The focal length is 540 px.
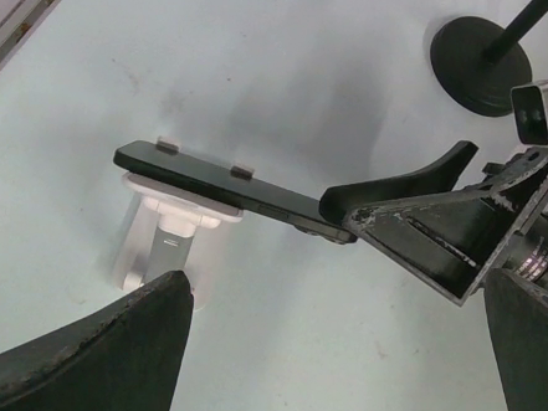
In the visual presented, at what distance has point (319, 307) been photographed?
0.404 metres

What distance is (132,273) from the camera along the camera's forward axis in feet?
1.248

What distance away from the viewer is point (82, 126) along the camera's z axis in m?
0.418

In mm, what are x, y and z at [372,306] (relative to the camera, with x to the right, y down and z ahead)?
(78, 79, 413)

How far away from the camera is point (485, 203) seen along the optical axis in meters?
0.279

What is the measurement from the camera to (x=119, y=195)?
0.404 m

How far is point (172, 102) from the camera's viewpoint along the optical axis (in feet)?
1.450

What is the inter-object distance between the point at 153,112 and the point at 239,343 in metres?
0.192

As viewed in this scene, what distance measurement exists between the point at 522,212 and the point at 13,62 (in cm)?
37.6

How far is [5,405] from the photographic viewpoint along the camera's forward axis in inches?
2.87

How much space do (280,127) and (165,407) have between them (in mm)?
343

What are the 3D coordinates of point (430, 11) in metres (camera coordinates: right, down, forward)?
(0.165, -0.204, 0.546)

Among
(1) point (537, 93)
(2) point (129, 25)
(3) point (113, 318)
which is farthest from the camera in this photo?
(2) point (129, 25)

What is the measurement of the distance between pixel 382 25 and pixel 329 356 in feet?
1.069

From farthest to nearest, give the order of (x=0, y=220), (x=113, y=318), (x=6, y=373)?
1. (x=0, y=220)
2. (x=113, y=318)
3. (x=6, y=373)

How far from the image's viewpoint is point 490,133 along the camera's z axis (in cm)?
50.5

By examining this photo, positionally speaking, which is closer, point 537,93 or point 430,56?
point 537,93

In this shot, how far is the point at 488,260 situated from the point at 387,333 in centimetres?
14.6

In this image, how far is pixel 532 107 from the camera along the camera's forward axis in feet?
1.084

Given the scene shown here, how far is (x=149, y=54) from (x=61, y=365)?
400mm

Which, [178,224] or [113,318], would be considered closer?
[113,318]

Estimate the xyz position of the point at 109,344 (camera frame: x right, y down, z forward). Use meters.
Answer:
(-0.030, 0.026, 0.102)
